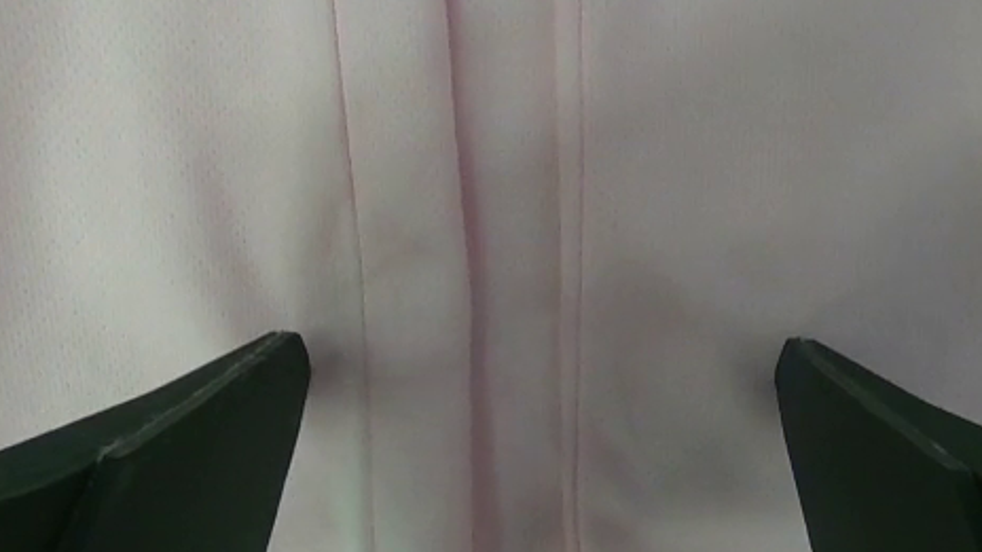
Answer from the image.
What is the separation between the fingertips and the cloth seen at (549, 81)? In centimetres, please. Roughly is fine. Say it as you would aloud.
five centimetres
